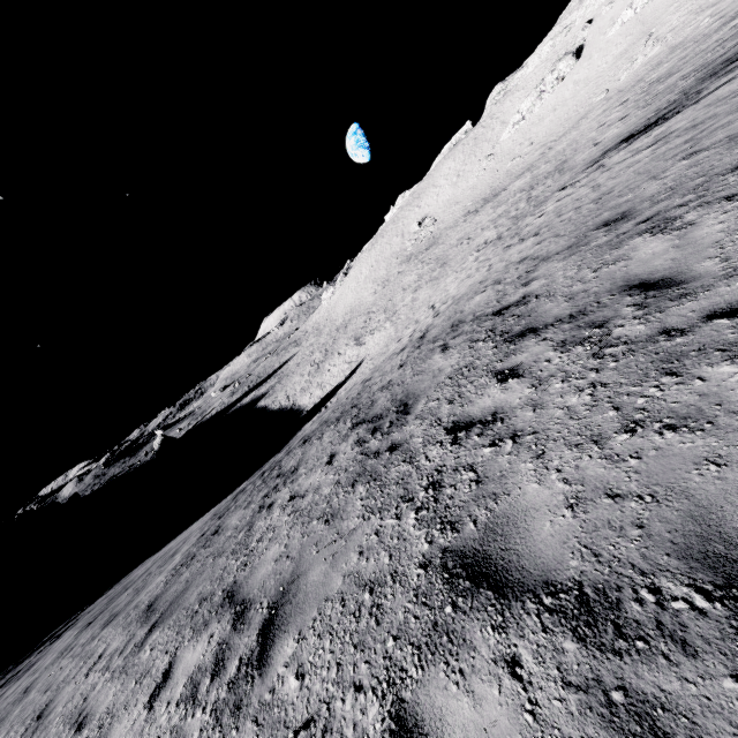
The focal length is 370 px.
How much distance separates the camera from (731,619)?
63.3 inches

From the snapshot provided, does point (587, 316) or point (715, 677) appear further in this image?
point (587, 316)

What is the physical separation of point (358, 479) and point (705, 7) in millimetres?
47456

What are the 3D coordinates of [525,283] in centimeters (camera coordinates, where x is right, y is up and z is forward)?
(358, 197, 845)

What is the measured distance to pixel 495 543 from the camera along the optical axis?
2.80 meters

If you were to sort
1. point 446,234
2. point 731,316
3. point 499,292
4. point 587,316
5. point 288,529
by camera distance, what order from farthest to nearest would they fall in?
1. point 446,234
2. point 499,292
3. point 288,529
4. point 587,316
5. point 731,316

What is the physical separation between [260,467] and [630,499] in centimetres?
2848

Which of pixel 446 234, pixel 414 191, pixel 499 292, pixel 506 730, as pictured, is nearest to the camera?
pixel 506 730

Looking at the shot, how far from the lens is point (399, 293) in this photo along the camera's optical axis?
45375mm

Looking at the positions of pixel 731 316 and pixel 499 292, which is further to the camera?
pixel 499 292

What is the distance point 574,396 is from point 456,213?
58440 millimetres

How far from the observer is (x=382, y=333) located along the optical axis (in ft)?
126

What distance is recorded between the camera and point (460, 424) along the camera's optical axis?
4820 mm

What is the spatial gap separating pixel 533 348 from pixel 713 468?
123 inches

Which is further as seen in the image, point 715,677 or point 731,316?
point 731,316

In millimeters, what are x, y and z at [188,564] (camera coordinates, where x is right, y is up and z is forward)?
(-4298, -4655, 8789)

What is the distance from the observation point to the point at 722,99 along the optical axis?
10.1 meters

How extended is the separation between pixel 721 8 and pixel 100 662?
160ft

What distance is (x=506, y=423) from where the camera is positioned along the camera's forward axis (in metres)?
4.06

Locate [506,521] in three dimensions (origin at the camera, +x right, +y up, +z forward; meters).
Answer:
(1.08, -1.20, 2.90)

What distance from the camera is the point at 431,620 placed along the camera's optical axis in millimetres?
2617

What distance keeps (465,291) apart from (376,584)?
13.4 m

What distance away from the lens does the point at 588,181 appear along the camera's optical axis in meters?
15.1
